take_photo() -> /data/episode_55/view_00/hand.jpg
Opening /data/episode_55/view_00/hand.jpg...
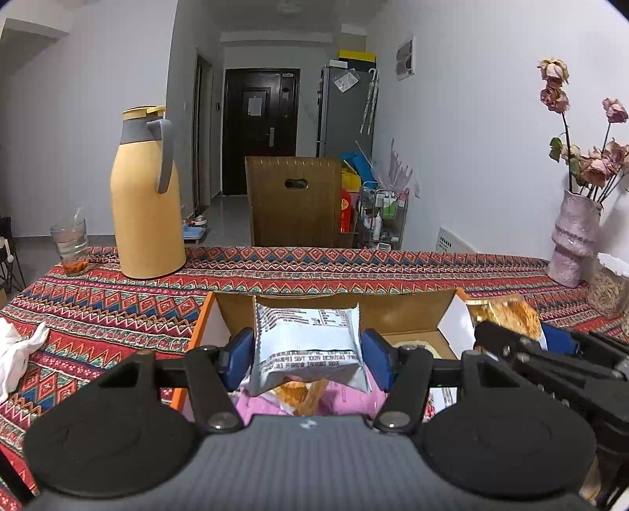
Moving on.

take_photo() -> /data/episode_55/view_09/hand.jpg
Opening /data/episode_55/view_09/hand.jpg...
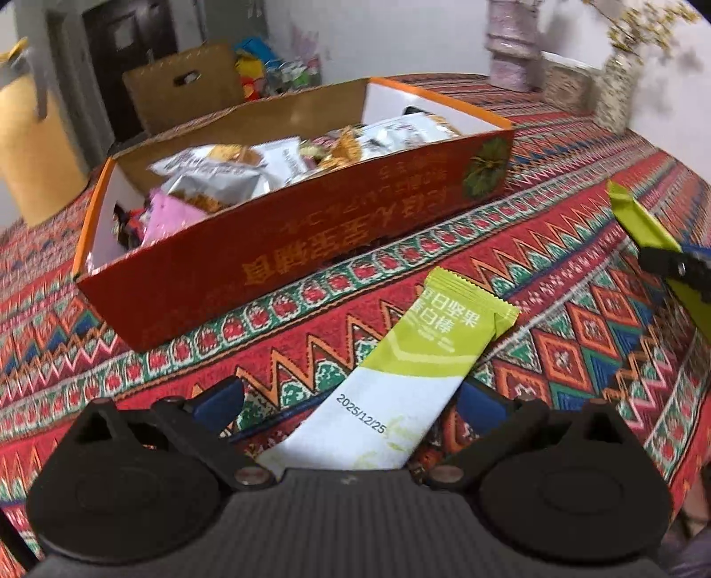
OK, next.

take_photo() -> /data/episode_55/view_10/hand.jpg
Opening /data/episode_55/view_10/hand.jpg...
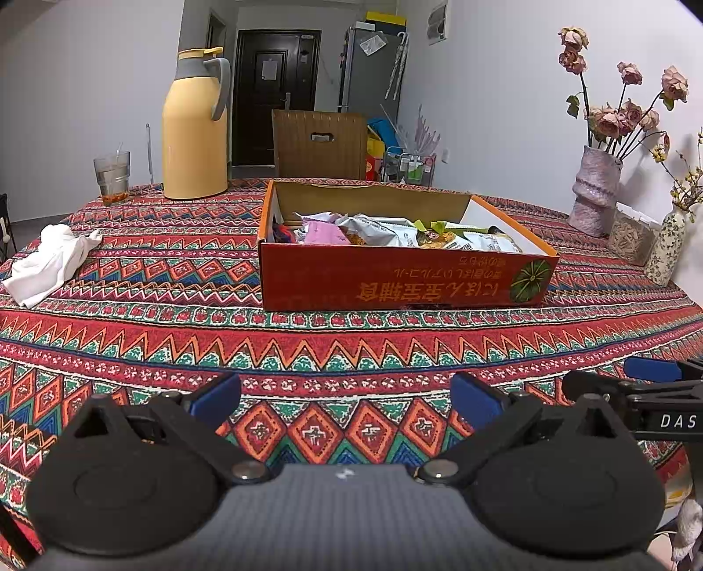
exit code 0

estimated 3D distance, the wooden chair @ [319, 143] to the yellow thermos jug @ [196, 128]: 74.4 cm
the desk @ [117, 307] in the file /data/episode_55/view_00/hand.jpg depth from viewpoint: 39.1 cm
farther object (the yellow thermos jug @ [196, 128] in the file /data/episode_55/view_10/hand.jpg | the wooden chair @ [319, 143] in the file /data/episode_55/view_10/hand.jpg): the wooden chair
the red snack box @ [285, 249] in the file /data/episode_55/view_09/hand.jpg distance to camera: 18.6 cm
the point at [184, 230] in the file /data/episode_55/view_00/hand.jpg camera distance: 260.3 cm
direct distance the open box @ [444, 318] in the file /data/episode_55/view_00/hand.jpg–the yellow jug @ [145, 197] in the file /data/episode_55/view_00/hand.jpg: 50.5 cm
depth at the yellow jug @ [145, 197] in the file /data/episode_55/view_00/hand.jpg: 42.9 cm
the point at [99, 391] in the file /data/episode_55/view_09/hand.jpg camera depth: 15.9 cm
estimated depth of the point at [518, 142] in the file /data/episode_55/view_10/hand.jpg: 118.1 cm
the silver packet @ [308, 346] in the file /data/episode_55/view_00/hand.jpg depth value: 13.5 cm
